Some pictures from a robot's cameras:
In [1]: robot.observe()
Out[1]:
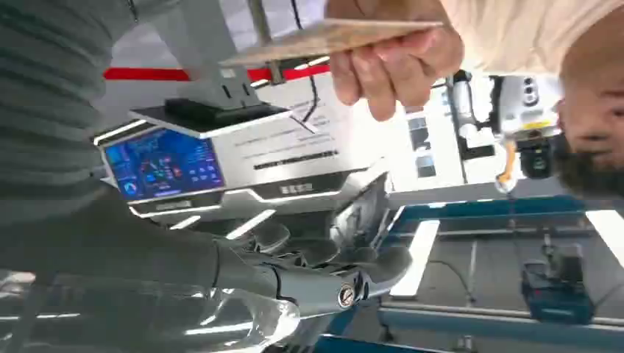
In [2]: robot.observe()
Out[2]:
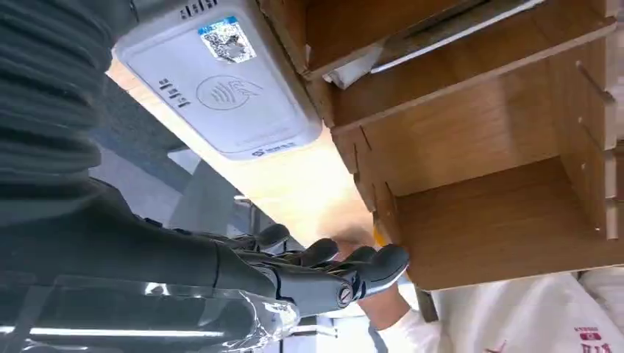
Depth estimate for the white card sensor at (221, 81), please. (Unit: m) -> 0.19 metres
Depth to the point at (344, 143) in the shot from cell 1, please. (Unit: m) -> 4.72 metres
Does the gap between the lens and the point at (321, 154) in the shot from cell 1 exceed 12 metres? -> No
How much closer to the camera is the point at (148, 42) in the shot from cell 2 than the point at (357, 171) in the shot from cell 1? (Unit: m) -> 4.66 metres
